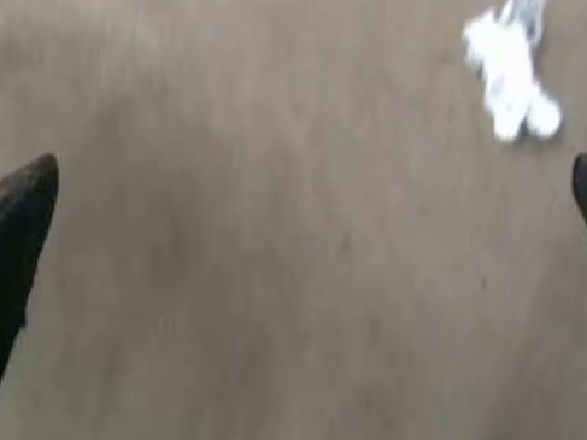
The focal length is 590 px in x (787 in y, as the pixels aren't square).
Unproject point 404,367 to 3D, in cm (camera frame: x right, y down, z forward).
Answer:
(7.8, 7.8, 43.2)

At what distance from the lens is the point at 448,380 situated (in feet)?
1.406

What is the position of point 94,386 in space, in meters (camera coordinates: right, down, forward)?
(-0.145, 0.090, 0.428)

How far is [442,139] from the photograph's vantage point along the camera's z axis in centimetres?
49.4

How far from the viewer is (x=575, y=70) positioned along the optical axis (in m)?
0.514

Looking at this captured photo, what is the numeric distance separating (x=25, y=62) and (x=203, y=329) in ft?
0.864

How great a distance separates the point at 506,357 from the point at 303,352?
146mm

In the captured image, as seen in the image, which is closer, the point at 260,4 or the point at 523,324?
the point at 523,324

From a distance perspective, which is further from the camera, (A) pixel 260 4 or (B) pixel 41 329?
(A) pixel 260 4

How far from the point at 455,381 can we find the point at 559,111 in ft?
0.664

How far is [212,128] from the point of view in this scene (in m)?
0.500

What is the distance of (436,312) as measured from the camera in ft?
1.461

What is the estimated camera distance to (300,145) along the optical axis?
0.494 metres

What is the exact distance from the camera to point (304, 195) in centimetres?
47.8

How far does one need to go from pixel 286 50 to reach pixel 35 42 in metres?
0.237

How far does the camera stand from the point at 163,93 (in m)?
0.513

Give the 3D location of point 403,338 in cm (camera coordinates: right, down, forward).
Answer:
(7.9, 6.4, 43.9)

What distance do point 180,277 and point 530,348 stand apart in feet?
0.857

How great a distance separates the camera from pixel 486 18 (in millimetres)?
529

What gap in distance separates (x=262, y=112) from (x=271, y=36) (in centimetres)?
6.2
